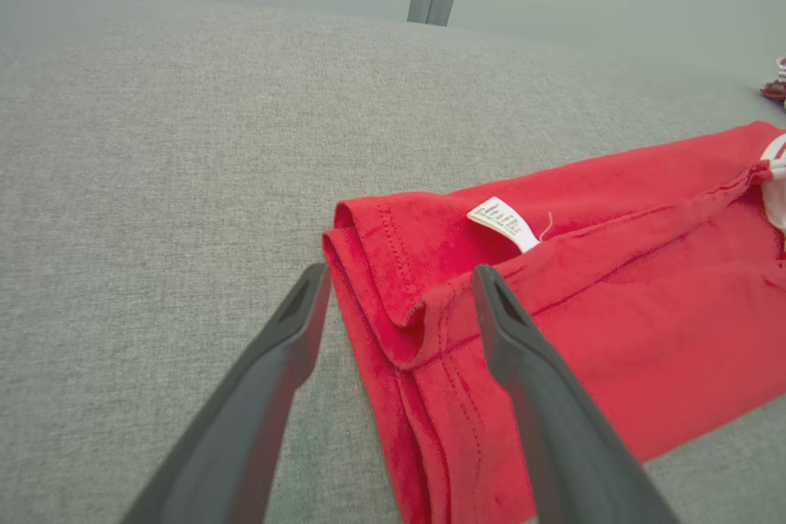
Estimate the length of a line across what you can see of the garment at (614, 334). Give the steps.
Actual span ≈ 15.5 cm
Opposite edges: (564, 166), (651, 457)
Span in the image = √((651 − 564)² + (457 − 166)²) = 304 px
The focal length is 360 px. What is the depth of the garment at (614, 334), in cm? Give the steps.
Distance from the camera = focal length × actual span / span in the image = 360 × 15.5 / 304 = 18.4 cm
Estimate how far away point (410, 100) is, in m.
0.25
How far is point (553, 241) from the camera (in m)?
0.18
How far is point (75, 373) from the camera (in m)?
0.12
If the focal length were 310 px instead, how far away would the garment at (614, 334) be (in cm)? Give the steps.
Distance from the camera = focal length × actual span / span in the image = 310 × 15.5 / 304 = 15.8 cm
